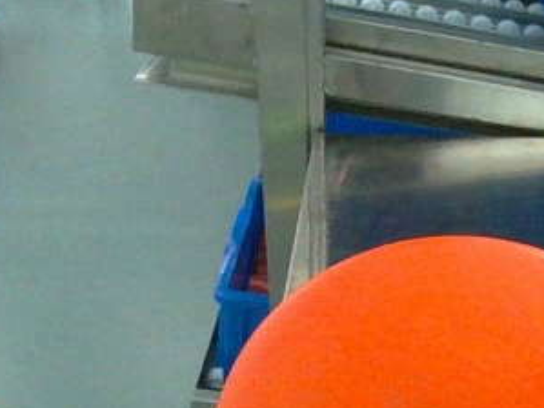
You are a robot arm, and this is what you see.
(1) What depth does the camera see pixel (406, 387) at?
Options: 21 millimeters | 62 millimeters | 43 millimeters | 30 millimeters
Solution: 62 millimeters
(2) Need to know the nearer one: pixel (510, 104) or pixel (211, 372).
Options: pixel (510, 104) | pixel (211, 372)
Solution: pixel (510, 104)
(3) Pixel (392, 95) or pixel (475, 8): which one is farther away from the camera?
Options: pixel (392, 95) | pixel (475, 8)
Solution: pixel (475, 8)
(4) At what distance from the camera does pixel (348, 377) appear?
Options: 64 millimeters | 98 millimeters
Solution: 64 millimeters
